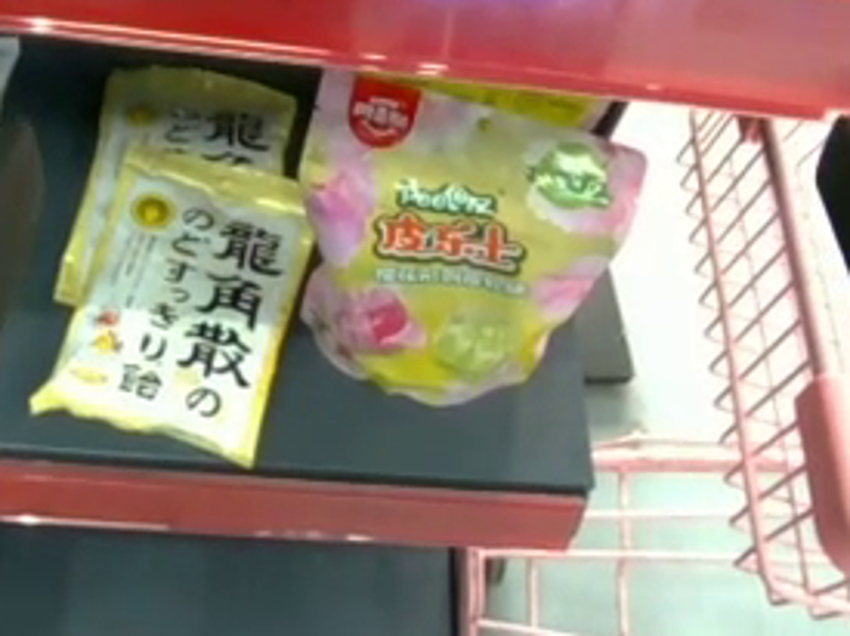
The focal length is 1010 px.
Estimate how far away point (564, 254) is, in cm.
52.9
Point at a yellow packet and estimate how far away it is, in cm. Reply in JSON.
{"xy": [168, 362], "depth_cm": 59.3}
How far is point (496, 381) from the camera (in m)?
0.63
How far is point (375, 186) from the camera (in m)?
0.53
